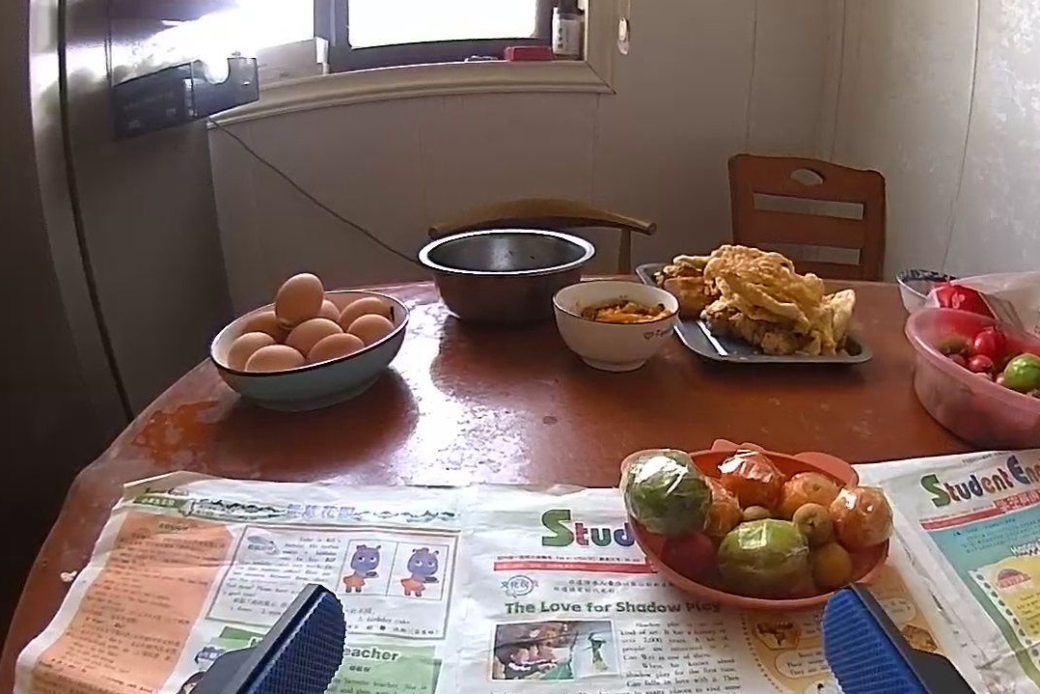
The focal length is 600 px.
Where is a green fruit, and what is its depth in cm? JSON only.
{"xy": [1027, 374], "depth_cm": 41.0}
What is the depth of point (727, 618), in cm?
30.2
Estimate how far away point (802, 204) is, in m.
1.260
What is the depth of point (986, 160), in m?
0.899
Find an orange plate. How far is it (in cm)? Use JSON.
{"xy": [808, 461], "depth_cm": 38.3}
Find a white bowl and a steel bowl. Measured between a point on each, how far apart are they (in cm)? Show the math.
White bowl: pixel (615, 347), depth ≈ 50.9 cm
Steel bowl: pixel (492, 274), depth ≈ 55.2 cm
Offset across the image ≈ 13.9 cm
Depth offset = 55.2 − 50.9 = 4.3 cm
Total distance = √(offset across the image² + depth offset²) = √(13.9² + 4.3²) = 14.5 cm
